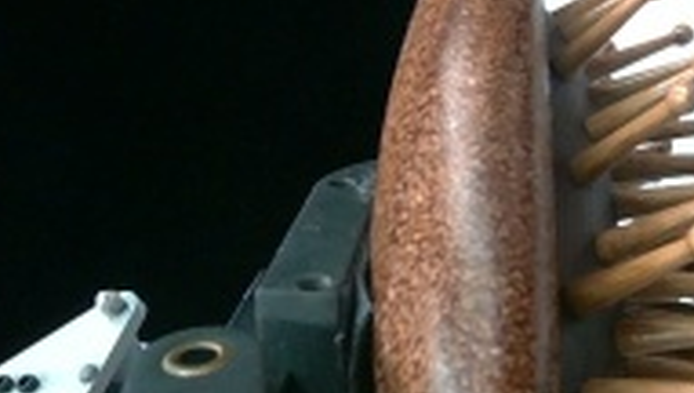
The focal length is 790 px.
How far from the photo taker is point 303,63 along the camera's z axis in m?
1.36

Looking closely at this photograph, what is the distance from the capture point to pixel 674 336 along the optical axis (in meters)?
0.08

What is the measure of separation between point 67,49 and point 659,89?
3.915ft

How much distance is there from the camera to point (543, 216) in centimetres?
6.4

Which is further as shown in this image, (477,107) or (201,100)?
(201,100)

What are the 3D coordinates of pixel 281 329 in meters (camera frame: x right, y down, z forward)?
(-0.006, 0.012, 0.075)

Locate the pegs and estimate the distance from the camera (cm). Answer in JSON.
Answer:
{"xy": [670, 267], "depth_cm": 7.7}

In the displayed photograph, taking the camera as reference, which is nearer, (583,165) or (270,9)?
(583,165)

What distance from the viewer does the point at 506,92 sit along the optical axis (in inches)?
2.66

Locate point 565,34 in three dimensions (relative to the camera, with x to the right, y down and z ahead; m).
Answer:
(0.026, -0.019, 0.091)

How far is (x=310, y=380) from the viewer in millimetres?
75

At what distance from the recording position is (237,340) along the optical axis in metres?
0.08

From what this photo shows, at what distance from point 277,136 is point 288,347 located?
1293mm

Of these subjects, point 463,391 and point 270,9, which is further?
point 270,9

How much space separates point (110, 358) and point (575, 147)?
5.43 inches

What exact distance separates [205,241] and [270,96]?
0.26 metres

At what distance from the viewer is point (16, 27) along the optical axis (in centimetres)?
114.9

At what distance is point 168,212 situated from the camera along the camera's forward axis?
1305 mm
